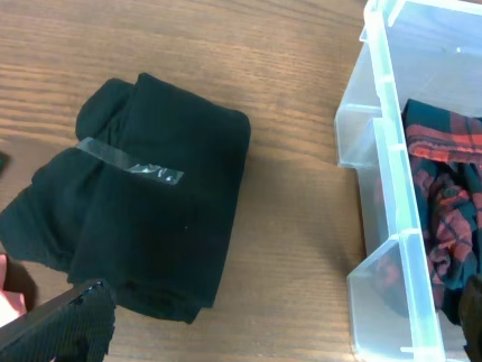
[INFO] TCP lateral offset to the black cloth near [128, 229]: 10.1 centimeters left
